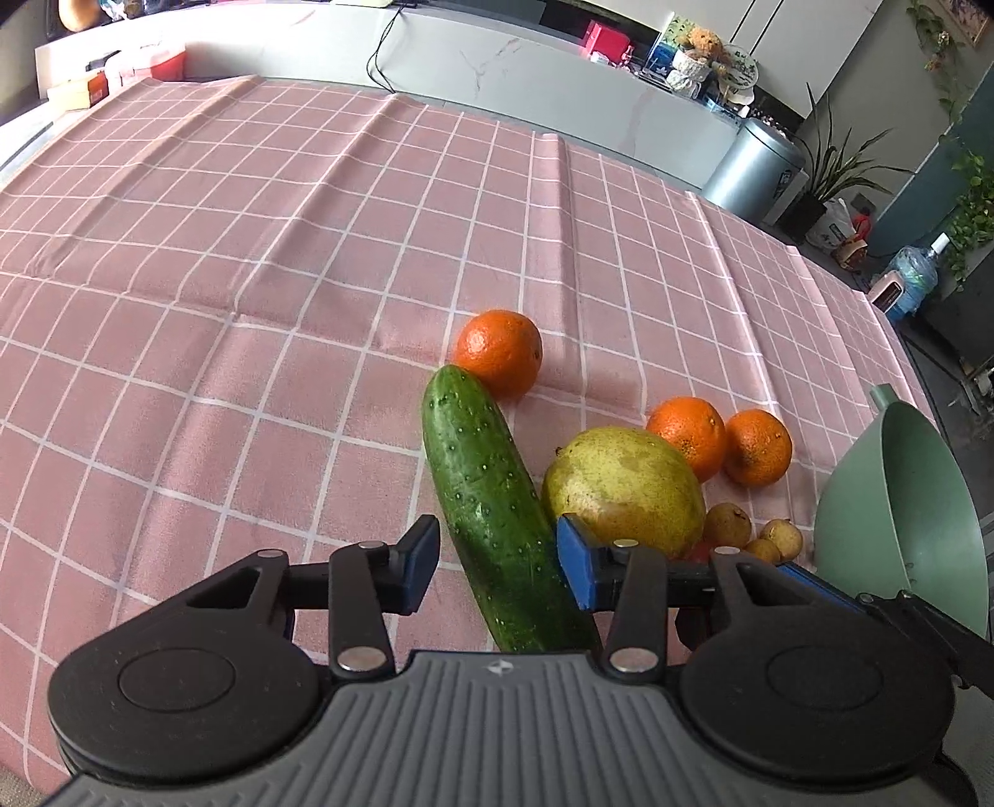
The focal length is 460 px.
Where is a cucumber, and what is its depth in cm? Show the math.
Pixel: (495, 516)
Edges: (452, 539), (538, 501)
Apparent span = sqrt((538 - 452)^2 + (539 - 501)^2) = 94 px
Actual span: about 3.5 cm
Depth = focal length * actual span / apparent span = 460 * 3.5 / 94 = 17.1 cm
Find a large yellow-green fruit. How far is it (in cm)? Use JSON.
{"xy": [622, 480], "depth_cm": 16.1}
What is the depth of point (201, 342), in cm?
19.3
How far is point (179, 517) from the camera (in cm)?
15.2
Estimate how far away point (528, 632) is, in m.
0.145
